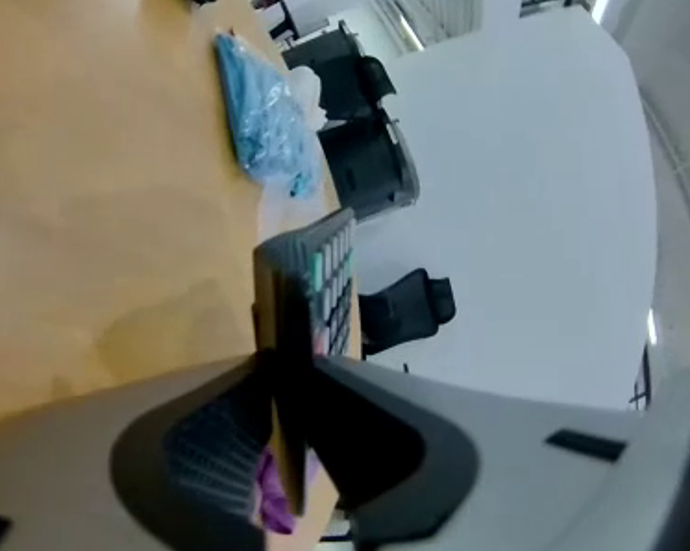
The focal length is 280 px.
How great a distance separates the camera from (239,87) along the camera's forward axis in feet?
0.860

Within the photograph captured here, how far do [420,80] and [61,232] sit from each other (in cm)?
279.7

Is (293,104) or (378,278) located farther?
(378,278)

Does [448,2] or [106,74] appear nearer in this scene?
[106,74]

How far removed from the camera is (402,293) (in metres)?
1.895

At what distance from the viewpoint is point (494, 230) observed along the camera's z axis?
1.956 meters

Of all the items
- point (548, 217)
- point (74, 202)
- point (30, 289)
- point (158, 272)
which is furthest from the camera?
point (548, 217)

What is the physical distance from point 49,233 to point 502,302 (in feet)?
7.340

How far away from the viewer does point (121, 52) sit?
0.125 m

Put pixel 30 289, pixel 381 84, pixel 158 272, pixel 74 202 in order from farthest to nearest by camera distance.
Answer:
1. pixel 381 84
2. pixel 158 272
3. pixel 74 202
4. pixel 30 289

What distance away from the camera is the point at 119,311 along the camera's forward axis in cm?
12.7

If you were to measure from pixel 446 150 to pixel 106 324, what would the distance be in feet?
7.804

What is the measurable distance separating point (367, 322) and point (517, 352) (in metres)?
1.083

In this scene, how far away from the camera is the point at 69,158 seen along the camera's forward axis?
0.097 m

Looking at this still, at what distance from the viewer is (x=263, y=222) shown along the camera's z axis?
0.305 metres

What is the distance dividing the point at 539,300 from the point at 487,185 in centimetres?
89.4

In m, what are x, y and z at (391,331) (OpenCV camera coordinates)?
(0.312, 0.380, 1.929)

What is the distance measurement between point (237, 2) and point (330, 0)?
1905 millimetres

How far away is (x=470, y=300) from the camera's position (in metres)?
1.985

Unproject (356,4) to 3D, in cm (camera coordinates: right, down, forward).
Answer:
(19.8, -210.5, 159.1)

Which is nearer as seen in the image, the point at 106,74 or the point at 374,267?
the point at 106,74

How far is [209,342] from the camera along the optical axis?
0.647 feet

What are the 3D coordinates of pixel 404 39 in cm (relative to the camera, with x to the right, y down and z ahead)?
(129.1, -418.1, 400.8)
